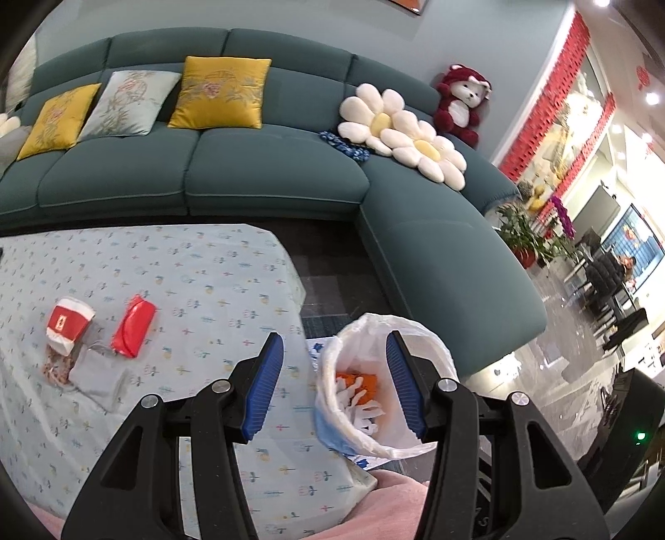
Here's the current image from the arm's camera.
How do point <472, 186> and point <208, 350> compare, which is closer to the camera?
Point <208, 350>.
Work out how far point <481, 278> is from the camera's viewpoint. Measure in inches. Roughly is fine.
30 inches.
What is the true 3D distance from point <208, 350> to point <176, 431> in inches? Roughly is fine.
12 inches.
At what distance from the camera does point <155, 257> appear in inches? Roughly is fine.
16 inches.
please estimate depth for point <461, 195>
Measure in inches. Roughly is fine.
50 inches.
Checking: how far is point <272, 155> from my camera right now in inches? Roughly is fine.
34 inches.
